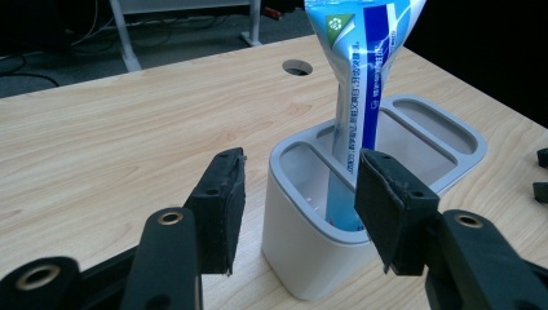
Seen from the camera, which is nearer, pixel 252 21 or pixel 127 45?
pixel 127 45

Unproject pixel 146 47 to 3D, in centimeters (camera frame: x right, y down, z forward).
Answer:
(-73.2, -62.2, 160.2)

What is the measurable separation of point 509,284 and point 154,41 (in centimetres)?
190.6

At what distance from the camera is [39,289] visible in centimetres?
4.9

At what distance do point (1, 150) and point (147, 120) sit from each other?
0.456 feet

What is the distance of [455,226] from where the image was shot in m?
0.064

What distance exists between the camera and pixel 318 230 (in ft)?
0.449

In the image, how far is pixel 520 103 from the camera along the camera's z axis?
569 millimetres

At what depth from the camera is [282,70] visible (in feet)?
1.439

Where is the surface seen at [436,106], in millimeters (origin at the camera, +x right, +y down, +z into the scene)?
(127, -38, 219)

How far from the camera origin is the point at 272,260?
0.223 metres

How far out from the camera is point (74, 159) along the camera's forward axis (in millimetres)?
282

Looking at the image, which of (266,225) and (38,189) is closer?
(266,225)

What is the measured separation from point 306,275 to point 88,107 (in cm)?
31.8

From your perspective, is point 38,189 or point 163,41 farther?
point 163,41

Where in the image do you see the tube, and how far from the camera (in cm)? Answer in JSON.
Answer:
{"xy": [361, 76], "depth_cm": 13.7}

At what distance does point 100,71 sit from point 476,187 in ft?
5.300

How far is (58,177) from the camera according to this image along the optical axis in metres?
0.267
